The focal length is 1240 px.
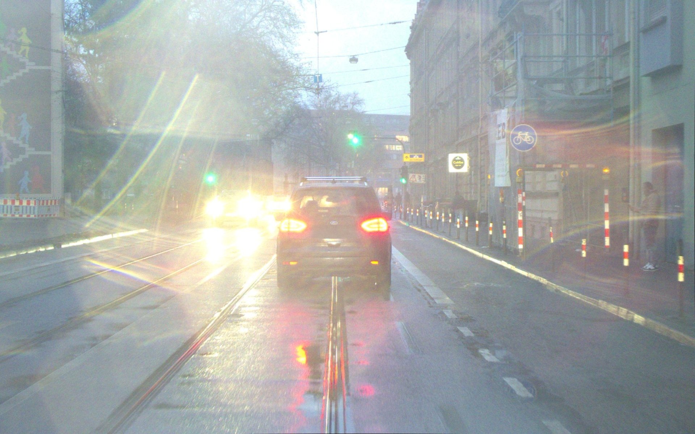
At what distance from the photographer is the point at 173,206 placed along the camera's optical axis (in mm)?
61321

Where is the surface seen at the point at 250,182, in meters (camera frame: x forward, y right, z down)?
(18.83, -1.44, -0.46)

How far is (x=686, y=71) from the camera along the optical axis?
960 inches

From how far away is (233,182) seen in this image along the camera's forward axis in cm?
1879

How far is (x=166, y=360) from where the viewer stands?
11078 mm

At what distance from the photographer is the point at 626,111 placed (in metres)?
29.6

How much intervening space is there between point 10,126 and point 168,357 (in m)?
52.5

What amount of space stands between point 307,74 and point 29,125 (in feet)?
72.3

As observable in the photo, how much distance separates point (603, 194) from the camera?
108 feet

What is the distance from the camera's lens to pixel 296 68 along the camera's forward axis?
147 feet

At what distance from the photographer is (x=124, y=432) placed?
8.09 metres

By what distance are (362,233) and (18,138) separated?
4576 centimetres

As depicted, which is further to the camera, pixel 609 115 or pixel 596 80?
pixel 596 80

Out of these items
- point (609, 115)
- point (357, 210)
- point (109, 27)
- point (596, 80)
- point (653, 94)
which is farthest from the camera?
point (109, 27)

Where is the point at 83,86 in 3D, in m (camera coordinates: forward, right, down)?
(59.19, -12.48, -5.99)

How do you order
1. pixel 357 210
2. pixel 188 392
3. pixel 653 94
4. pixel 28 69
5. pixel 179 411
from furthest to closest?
1. pixel 28 69
2. pixel 653 94
3. pixel 357 210
4. pixel 188 392
5. pixel 179 411

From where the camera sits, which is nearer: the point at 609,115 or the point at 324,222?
the point at 324,222

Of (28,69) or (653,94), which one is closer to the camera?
(653,94)

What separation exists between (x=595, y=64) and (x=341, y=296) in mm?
16497

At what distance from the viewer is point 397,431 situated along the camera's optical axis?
8047mm

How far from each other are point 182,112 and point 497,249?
3578cm

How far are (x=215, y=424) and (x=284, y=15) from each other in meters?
37.2

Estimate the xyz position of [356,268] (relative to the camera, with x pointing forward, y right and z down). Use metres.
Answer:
(18.93, 0.17, 0.84)
